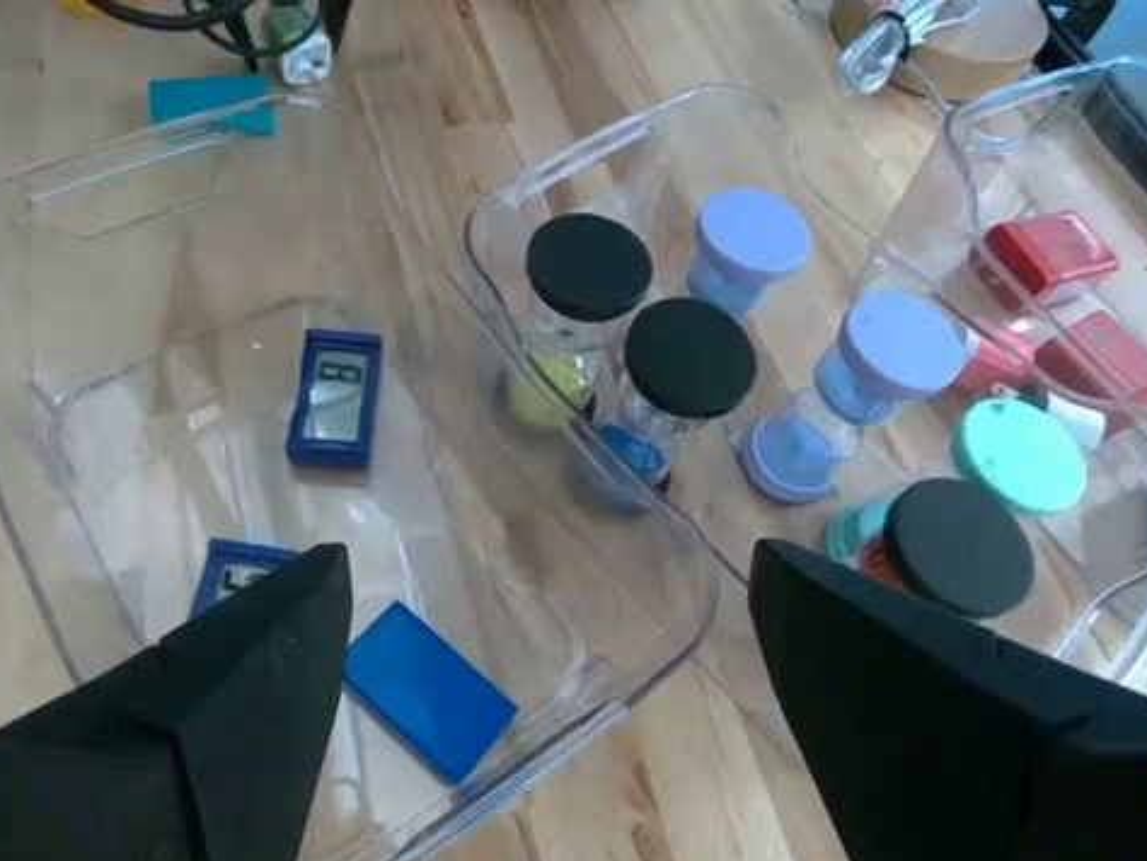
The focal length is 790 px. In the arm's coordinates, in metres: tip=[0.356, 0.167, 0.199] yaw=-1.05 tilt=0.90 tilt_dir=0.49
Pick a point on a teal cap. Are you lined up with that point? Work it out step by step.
Teal cap: at (1017, 451)
Spot straight below the gripper: (493, 774)
Error right in the picture ≈ 0.176 m
Error up in the picture ≈ 0.094 m
Picture right, in the arm's axes = (cos(yaw), sin(yaw)) = (cos(-1.05), sin(-1.05)) = (0.498, -0.867)
Picture up, in the arm's axes = (-sin(yaw), cos(yaw)) = (0.867, 0.498)
Move = error right · picture right + error up · picture up = 0.176 · (0.498, -0.867) + 0.094 · (0.867, 0.498) = (0.169, -0.106) m
Goal = tip + move = (0.356, 0.167) + (0.169, -0.106) = (0.525, 0.061) m
Distance to move = √(0.169² + (-0.106)²) = 0.199 m
Lined up (within 0.02 m)? 0.199 ≥ 0.02, so no
